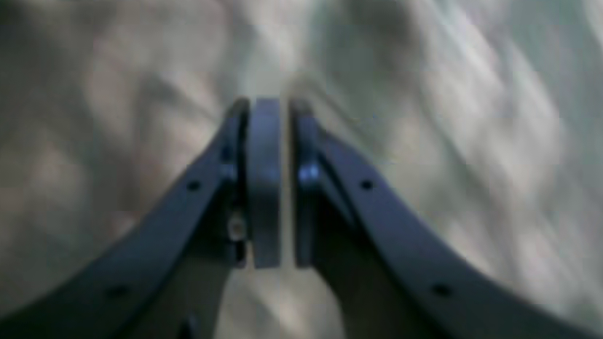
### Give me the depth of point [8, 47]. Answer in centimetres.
19

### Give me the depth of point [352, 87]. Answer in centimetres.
21

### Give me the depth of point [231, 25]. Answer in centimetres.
21

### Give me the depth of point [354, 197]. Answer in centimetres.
8

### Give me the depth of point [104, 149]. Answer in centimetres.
19

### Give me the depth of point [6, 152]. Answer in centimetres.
18

